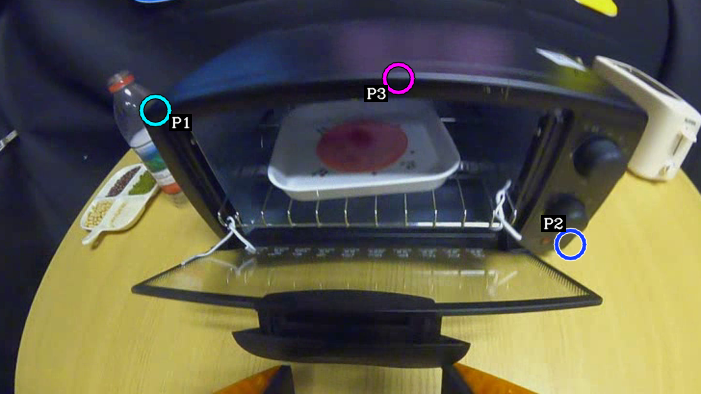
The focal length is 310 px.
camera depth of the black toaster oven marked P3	14.3 cm
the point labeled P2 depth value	27.2 cm
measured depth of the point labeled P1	16.3 cm
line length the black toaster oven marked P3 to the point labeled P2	27.8 cm
